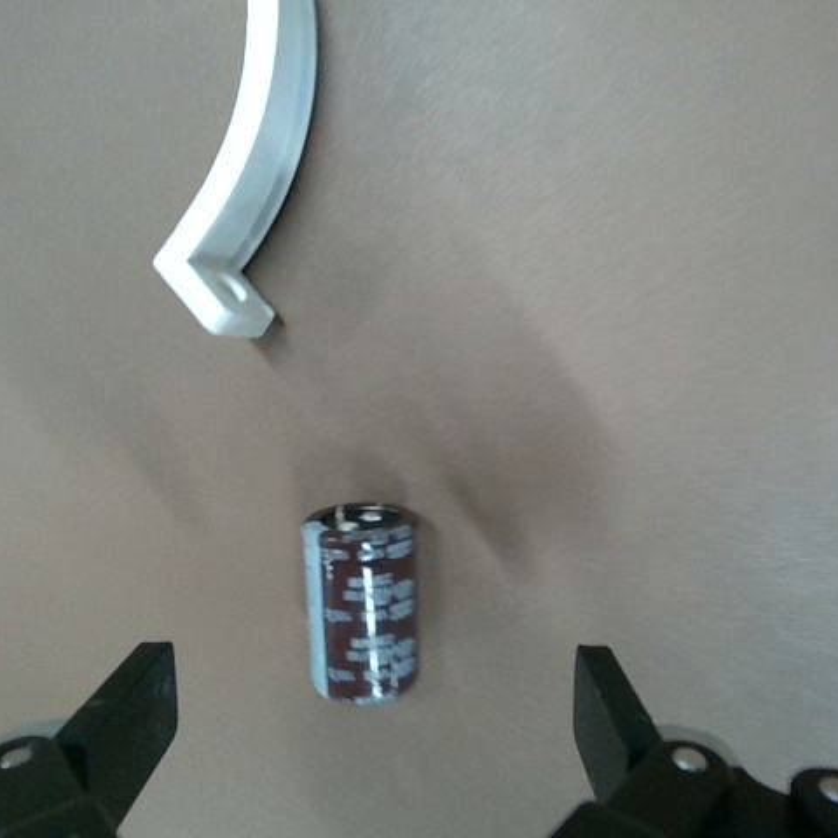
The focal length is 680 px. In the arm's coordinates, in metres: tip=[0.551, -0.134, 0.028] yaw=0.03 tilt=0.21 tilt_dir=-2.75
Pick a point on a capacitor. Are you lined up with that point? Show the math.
Capacitor: pixel (364, 603)
Spot straight below the gripper: (383, 665)
Error right in the image ≈ -0.004 m
Error up in the image ≈ 0.017 m
Image right, in the arm's axes = (cos(yaw), sin(yaw)) = (cos(0.03), sin(0.03)) = (1.000, 0.030)
Image up, in the arm's axes = (-sin(yaw), cos(yaw)) = (-0.030, 1.000)
Move = error right × image right + error up × image up = -0.004 × (1.000, 0.030) + 0.017 × (-0.030, 1.000) = (-0.005, 0.017) m
New position = tip + move = (0.551, -0.134) + (-0.005, 0.017) = (0.546, -0.117) m
Length of the move = √((-0.005)² + 0.017²) = 0.018 m
Lined up (within 0.02 m)? 0.018 < 0.02, so yes
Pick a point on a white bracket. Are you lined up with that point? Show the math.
White bracket: pixel (264, 156)
Spot straight below the gripper: (383, 665)
Error right in the image ≈ -0.026 m
Error up in the image ≈ 0.127 m
Image right, in the arm's axes = (cos(yaw), sin(yaw)) = (cos(0.03), sin(0.03)) = (1.000, 0.030)
Image up, in the arm's axes = (-sin(yaw), cos(yaw)) = (-0.030, 1.000)
Move = error right × image right + error up × image up = -0.026 × (1.000, 0.030) + 0.127 × (-0.030, 1.000) = (-0.030, 0.126) m
New position = tip + move = (0.551, -0.134) + (-0.030, 0.126) = (0.521, -0.008) m
Length of the move = √((-0.030)² + 0.126²) = 0.130 m
Lined up (within 0.02 m)? 0.130 ≥ 0.02, so no
